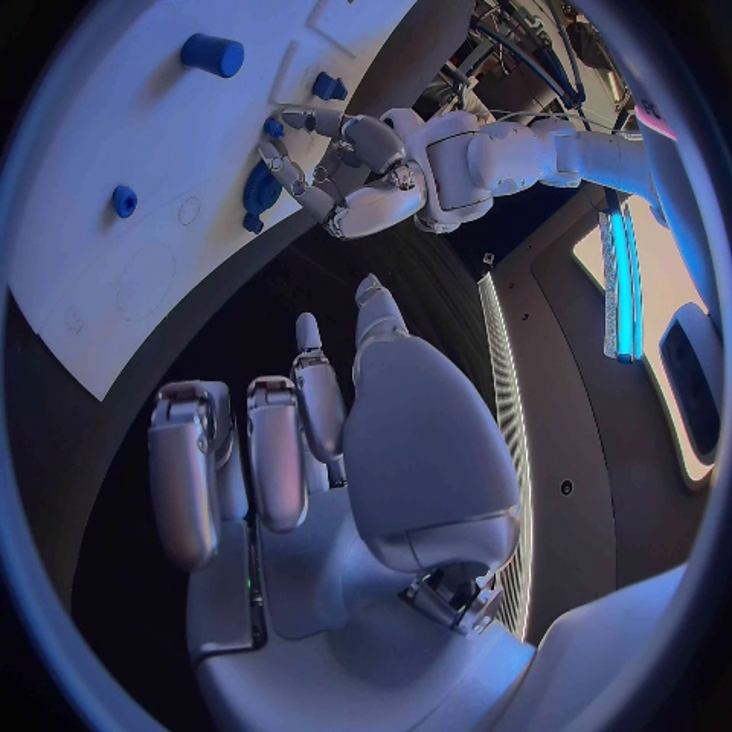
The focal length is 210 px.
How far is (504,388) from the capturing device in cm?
146.1

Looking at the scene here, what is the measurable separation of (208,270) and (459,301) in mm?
1925

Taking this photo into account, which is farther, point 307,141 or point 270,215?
point 270,215

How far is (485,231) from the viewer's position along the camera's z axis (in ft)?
7.490

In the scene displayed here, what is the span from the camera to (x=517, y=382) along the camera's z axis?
1368 millimetres

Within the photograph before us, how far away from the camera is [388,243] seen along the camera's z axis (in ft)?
4.099

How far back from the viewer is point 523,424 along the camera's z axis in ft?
3.795

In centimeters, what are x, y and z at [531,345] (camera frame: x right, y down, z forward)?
(147.0, -13.8, 139.8)

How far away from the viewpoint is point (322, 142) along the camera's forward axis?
0.234 m

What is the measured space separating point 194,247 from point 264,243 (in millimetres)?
180

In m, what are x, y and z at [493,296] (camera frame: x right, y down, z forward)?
(1.660, -0.688, 2.189)

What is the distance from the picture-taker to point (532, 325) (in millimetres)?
1465

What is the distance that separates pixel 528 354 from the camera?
1388 millimetres

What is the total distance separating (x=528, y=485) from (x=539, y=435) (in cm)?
29.0

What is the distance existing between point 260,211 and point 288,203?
103mm

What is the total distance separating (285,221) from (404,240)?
1.377 meters

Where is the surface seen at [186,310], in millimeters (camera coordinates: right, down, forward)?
(-223, -57, 206)

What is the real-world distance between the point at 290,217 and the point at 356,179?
31.6cm

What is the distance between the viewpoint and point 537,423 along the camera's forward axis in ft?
3.500

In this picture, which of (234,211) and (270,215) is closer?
(234,211)
